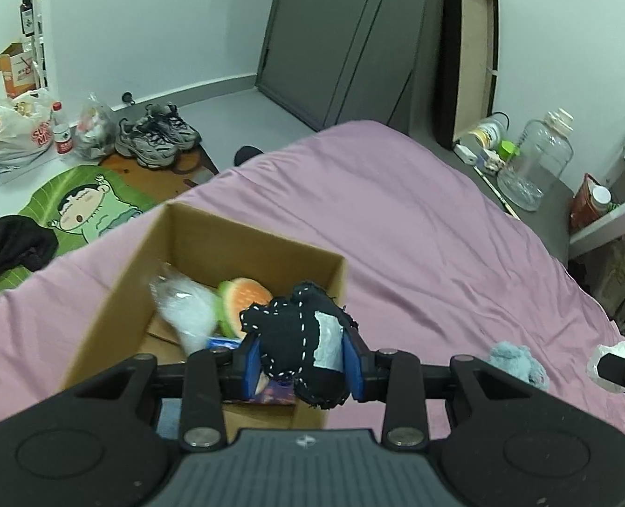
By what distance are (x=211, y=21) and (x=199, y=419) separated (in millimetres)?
1438

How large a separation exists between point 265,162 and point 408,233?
0.211 m

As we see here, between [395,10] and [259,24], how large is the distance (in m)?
0.643

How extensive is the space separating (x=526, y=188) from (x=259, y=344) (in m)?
0.680

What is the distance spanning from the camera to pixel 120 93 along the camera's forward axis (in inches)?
41.08

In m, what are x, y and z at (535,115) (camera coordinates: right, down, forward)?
(0.643, -0.396, 0.791)

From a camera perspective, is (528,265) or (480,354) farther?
(528,265)

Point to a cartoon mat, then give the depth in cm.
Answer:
(85, 212), 85.1 cm

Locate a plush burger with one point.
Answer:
[243,301]

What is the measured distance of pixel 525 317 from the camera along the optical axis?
1.304 feet

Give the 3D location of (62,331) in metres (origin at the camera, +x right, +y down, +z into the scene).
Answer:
(-0.226, 0.072, 0.250)

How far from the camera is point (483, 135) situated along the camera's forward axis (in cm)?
70.0

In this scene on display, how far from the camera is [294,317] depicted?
5.48 inches

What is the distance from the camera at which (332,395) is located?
12.7cm

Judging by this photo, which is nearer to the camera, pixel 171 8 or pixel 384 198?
pixel 384 198

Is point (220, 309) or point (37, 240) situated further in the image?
point (37, 240)

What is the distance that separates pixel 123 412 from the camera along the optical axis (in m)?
0.061

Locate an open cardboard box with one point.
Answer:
(131, 278)

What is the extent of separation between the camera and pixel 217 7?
1055mm

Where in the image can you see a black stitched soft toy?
(299, 338)

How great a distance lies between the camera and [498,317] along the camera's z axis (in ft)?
1.252
